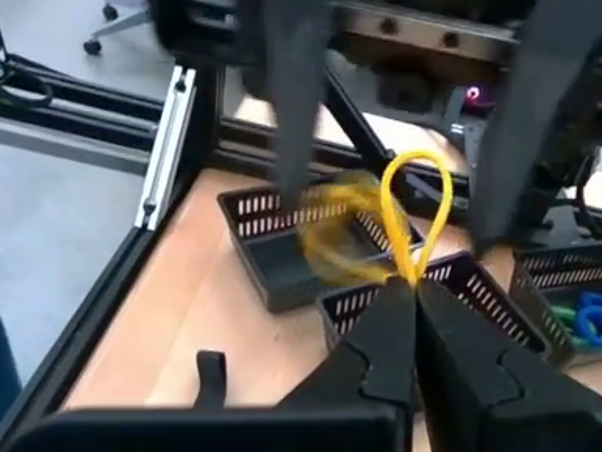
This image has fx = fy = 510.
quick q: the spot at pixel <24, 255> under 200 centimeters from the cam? yes
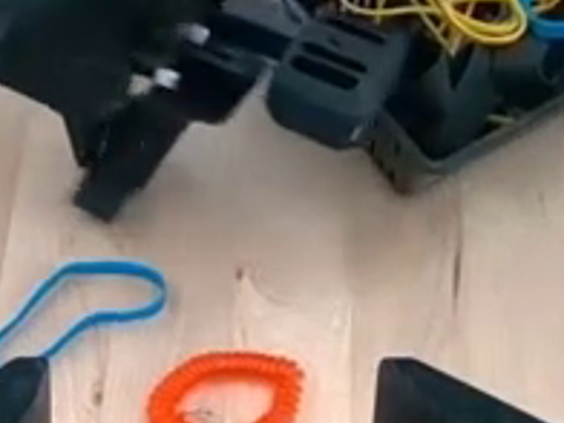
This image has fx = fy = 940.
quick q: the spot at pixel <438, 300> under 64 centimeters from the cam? yes
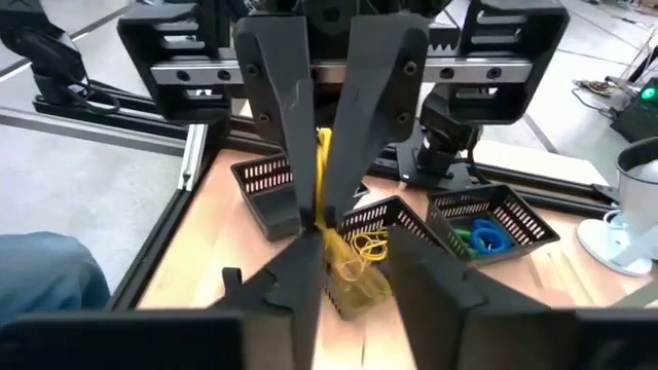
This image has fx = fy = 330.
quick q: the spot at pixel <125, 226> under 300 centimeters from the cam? yes
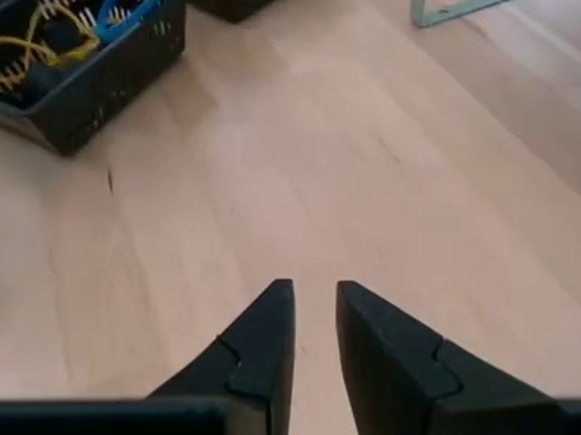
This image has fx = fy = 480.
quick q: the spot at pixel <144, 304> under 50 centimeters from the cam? yes
